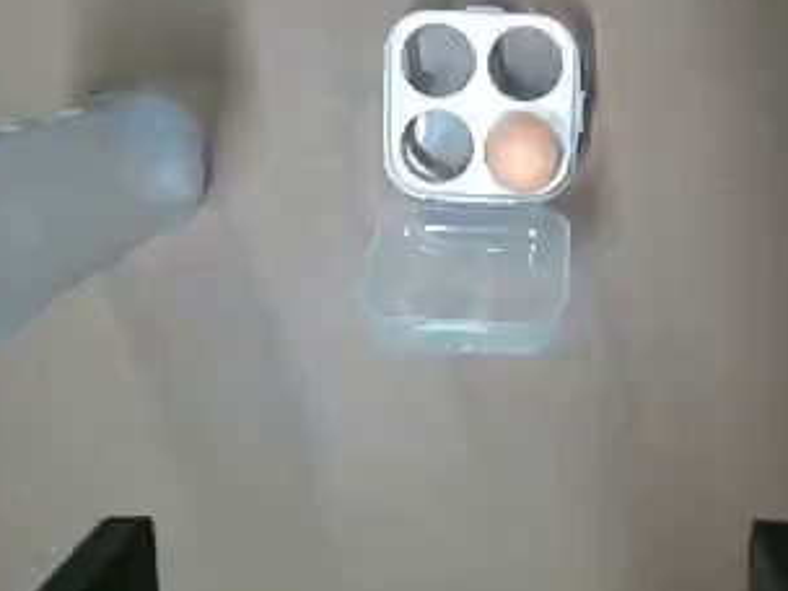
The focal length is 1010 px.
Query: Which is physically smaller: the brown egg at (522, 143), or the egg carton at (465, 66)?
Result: brown egg
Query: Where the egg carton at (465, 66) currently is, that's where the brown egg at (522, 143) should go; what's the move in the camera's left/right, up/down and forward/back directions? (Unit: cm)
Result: left 3.1 / up 4.4 / forward 2.0
